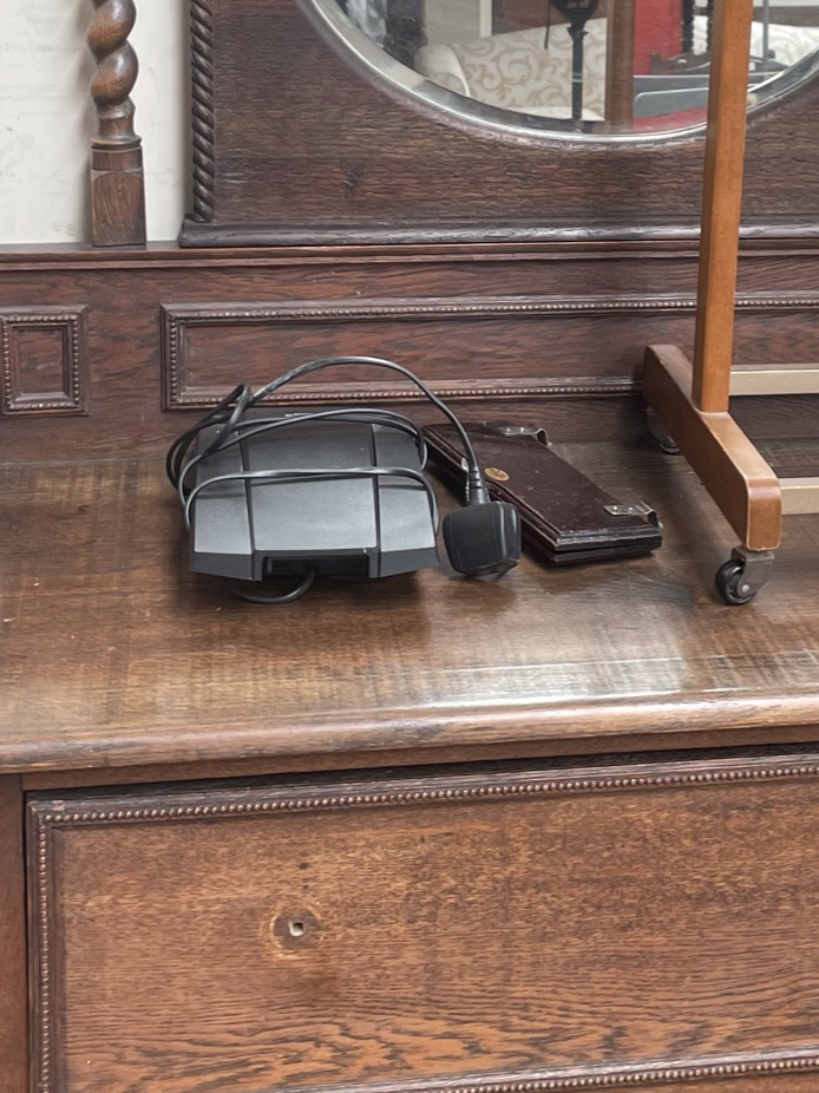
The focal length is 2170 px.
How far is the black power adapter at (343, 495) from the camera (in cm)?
170.5
